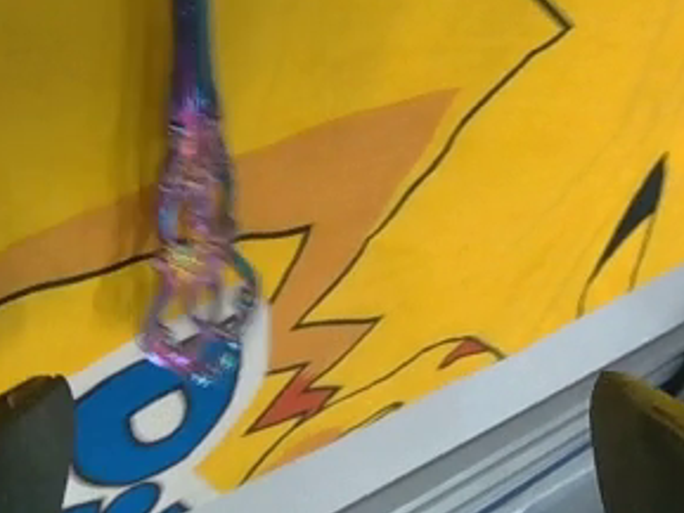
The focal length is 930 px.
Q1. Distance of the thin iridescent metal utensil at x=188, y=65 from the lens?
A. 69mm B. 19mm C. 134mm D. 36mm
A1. C

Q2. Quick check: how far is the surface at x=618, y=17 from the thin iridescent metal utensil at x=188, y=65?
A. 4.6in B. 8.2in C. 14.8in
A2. A

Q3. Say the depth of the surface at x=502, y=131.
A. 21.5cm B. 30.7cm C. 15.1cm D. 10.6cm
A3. A

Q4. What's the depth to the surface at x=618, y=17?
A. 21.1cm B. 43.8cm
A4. A

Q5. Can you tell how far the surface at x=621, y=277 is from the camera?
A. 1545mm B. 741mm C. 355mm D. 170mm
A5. C

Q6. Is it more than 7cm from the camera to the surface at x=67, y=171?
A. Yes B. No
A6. A

